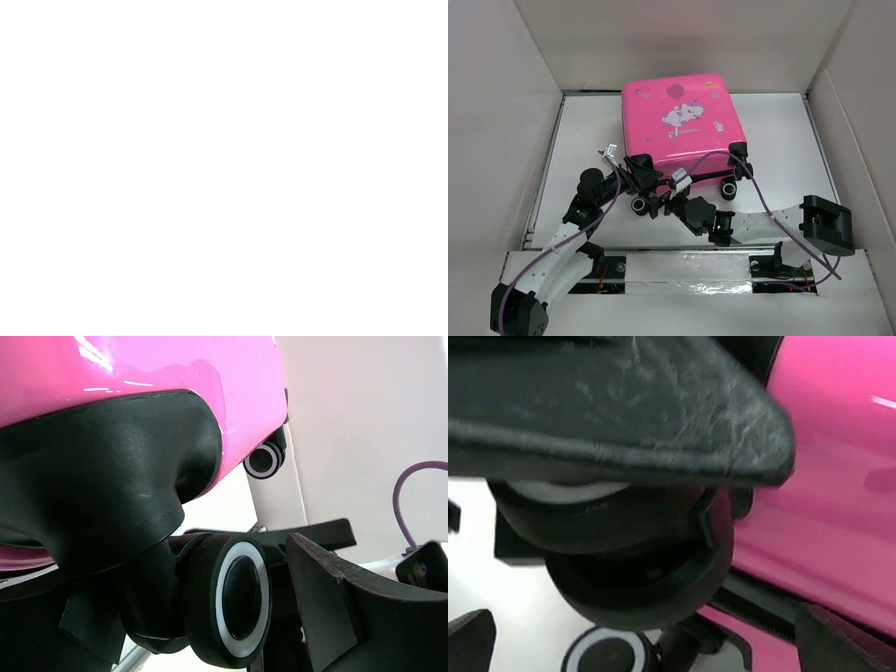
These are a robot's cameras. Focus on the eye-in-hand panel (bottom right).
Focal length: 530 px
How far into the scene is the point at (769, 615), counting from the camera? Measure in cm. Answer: 21.4
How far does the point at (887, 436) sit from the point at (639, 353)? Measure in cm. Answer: 7.7
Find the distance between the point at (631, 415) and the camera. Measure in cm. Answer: 9.5
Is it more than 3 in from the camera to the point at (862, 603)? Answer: Yes
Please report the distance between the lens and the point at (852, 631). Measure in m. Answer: 0.120
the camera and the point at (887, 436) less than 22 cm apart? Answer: Yes
